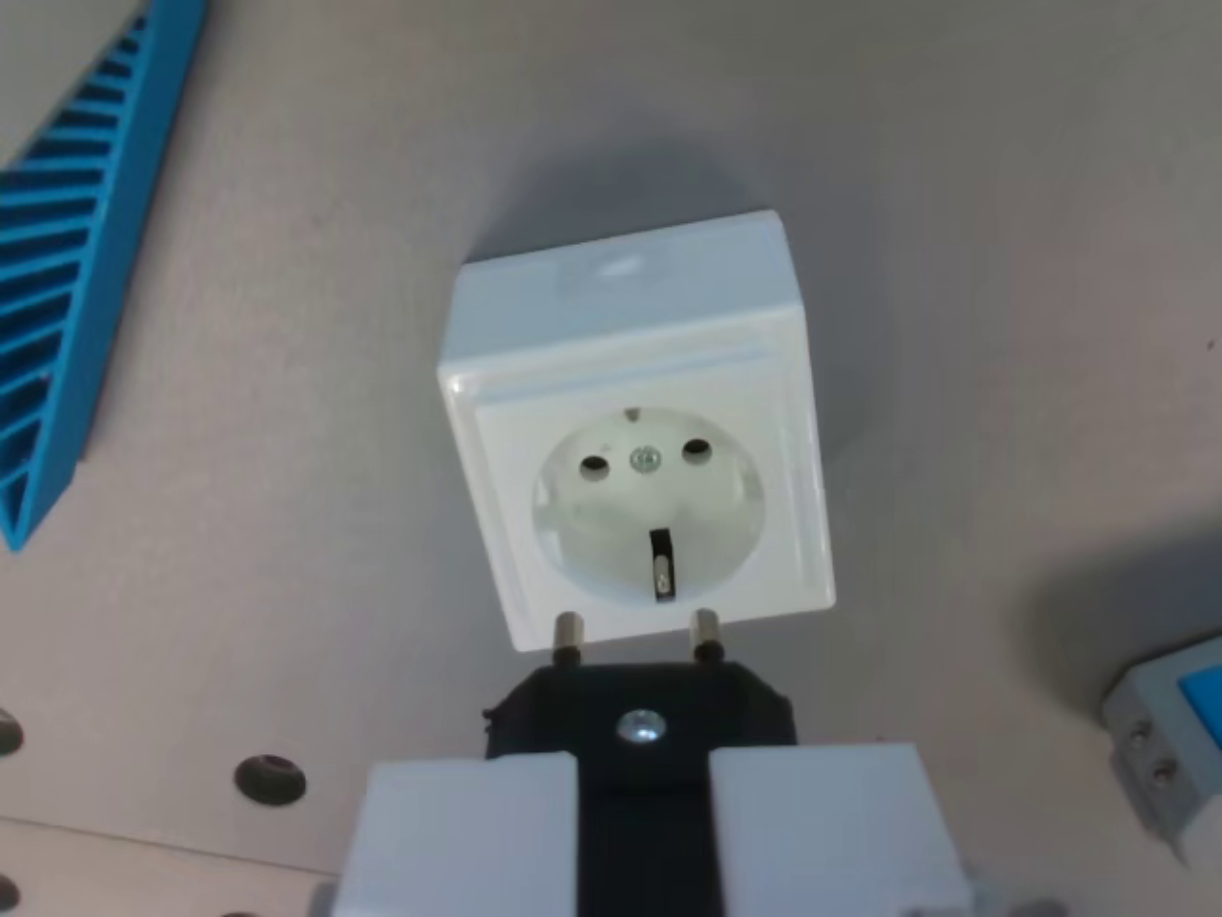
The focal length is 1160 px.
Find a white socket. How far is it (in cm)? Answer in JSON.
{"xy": [625, 377], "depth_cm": 18.4}
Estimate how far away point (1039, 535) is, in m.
0.259
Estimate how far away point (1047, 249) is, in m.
0.227
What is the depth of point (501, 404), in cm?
18.6
